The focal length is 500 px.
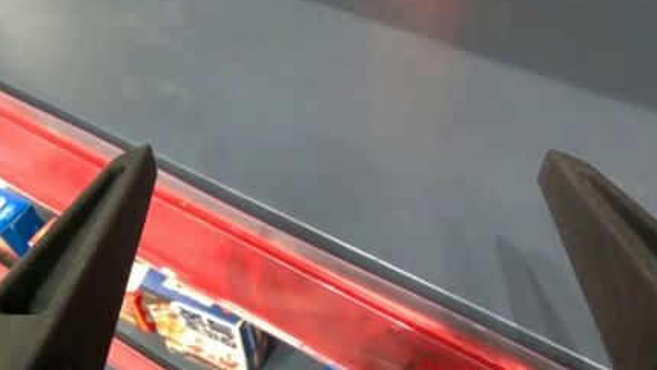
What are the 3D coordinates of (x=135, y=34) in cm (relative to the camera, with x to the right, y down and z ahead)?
(-9.2, -7.2, 23.5)

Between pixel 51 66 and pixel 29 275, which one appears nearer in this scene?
pixel 29 275

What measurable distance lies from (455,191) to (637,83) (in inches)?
4.44

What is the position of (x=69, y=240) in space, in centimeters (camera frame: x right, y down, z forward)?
(-4.7, 1.0, 9.0)

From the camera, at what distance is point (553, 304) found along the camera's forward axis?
163 mm

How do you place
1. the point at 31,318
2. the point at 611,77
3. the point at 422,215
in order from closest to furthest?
the point at 31,318, the point at 422,215, the point at 611,77

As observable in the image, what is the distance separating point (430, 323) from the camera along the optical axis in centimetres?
16.0

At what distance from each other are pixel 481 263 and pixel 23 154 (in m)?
0.192

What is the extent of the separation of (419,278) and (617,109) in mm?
126

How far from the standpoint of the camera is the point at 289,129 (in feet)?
0.675

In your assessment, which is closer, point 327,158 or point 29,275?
point 29,275

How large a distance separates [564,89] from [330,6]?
0.120m

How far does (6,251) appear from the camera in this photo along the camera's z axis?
524 mm

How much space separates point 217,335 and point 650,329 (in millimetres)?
416

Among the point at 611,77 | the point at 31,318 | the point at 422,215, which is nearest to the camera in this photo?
the point at 31,318

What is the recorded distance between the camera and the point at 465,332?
0.158 meters

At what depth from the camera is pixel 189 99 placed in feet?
0.696

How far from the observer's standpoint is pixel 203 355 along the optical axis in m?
0.512

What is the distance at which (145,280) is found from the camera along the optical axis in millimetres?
444

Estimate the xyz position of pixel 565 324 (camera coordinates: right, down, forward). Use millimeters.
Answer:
(74, 44, 159)

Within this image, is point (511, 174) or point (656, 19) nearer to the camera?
point (511, 174)

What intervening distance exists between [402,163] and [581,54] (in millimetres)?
116

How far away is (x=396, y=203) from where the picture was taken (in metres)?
0.185
